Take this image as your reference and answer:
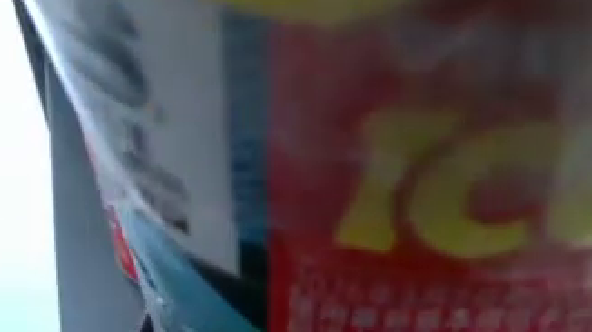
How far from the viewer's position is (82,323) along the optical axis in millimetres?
273

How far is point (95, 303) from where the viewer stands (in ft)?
0.925

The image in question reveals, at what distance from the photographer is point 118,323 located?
10.69 inches

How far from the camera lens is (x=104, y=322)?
27.3cm

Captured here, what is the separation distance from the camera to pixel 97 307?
280 mm
